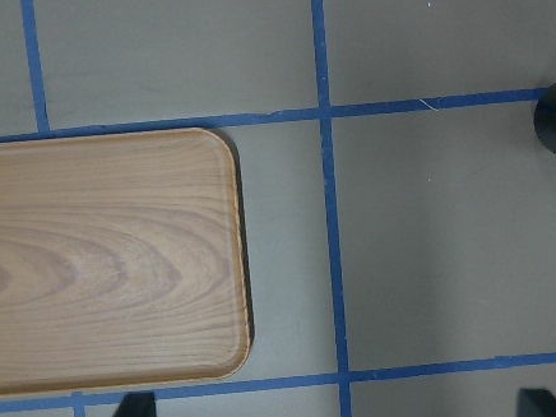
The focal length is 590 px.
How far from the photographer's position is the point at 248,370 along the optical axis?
1.783 ft

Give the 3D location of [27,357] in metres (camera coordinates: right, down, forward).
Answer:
(-0.225, 0.134, 0.538)

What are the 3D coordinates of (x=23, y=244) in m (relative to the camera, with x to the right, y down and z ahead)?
(-0.223, 0.031, 0.524)

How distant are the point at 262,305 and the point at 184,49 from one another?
0.23 meters

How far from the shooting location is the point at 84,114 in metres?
0.51

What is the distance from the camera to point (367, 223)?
52.6 cm

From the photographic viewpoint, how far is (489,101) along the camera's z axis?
513 millimetres

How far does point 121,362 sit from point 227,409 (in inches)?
4.15

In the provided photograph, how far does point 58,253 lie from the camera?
1.722 feet

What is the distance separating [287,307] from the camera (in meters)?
0.54

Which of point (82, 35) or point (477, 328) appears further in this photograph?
point (477, 328)

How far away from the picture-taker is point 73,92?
1.667 ft

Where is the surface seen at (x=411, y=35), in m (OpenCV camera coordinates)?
(0.115, -0.149, 0.504)

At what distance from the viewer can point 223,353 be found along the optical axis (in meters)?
0.54

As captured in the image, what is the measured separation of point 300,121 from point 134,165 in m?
0.15

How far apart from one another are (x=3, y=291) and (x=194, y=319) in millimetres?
170

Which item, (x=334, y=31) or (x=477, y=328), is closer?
(x=334, y=31)

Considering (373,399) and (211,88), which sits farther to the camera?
(373,399)

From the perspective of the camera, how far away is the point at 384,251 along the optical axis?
1.738 ft

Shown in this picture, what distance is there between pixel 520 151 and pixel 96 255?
0.39 metres

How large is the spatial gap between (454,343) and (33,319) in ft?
1.25
